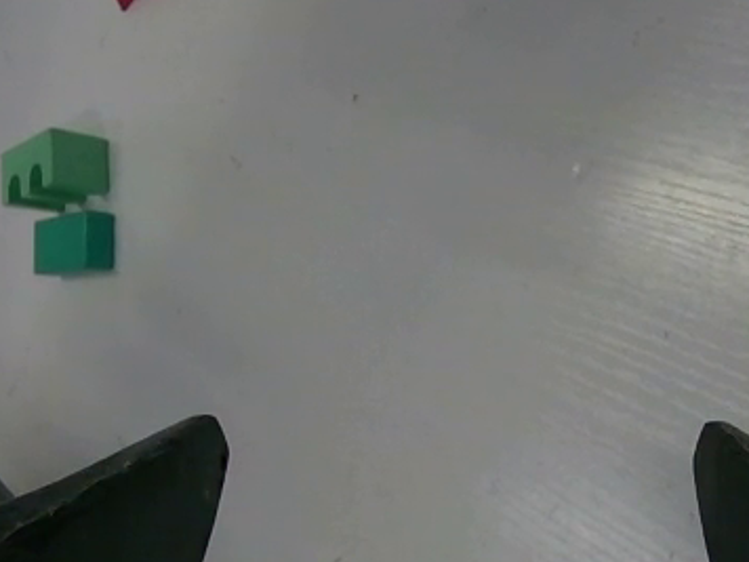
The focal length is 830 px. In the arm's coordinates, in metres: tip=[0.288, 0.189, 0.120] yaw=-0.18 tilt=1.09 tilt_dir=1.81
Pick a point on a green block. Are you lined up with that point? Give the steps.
Green block: at (55, 169)
Going straight down, the gripper lands at: (700, 423)
Offset right in the picture: about -0.322 m
Offset up in the picture: about 0.119 m
Picture right, in the arm's axes = (cos(yaw), sin(yaw)) = (cos(-0.18), sin(-0.18)) = (0.984, -0.179)
Picture up, in the arm's axes = (-sin(yaw), cos(yaw)) = (0.179, 0.984)
Move = offset right * picture right + offset up * picture up = -0.322 * (0.984, -0.179) + 0.119 * (0.179, 0.984) = (-0.296, 0.175) m
Target = tip + move = (0.288, 0.189) + (-0.296, 0.175) = (-0.008, 0.364) m
Distance to move = sqrt((-0.296)^2 + 0.175^2) = 0.344 m
Lined up (within 0.02 m)? 0.344 >= 0.02, so no
